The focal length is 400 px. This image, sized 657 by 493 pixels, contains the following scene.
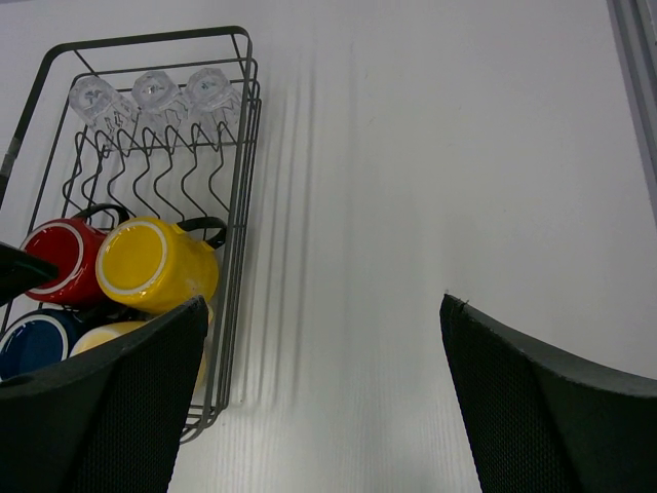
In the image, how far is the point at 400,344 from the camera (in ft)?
1.321

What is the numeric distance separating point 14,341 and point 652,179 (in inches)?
25.09

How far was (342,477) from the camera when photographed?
0.376 metres

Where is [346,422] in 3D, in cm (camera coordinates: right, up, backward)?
(1.9, -17.1, -38.9)

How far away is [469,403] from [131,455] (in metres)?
0.091

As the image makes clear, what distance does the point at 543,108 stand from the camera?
455 millimetres

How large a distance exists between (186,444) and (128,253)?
205mm

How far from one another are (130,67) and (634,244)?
0.673 m

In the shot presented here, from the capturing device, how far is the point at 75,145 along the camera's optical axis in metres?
0.551

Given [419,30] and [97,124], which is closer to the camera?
[97,124]

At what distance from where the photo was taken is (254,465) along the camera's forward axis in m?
0.391

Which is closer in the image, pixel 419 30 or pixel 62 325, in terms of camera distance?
pixel 62 325

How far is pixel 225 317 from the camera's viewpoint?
423mm

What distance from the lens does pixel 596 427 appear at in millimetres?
62

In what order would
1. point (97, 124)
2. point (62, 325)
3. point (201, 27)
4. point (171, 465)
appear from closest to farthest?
point (171, 465) < point (62, 325) < point (97, 124) < point (201, 27)

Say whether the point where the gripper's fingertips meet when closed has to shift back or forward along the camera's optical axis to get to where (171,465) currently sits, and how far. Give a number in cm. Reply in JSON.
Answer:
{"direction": "back", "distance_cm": 3.4}

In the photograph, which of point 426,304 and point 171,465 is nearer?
point 171,465

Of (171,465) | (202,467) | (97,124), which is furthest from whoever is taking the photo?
(97,124)

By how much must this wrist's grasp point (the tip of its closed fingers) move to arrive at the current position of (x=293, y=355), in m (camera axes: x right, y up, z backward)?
(-0.033, -0.092, -0.268)

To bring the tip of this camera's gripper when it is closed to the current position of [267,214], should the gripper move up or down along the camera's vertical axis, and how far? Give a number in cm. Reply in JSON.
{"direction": "up", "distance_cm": 5.9}

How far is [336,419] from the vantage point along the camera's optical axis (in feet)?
1.284

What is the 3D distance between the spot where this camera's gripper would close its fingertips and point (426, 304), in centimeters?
28.4

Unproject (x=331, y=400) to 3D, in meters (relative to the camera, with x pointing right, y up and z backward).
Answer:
(0.004, -0.152, -0.398)

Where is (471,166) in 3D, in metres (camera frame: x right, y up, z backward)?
(0.162, 0.090, -0.447)

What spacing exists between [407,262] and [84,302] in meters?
0.319

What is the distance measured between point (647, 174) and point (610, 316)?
161mm

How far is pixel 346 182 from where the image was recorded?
46.6 cm
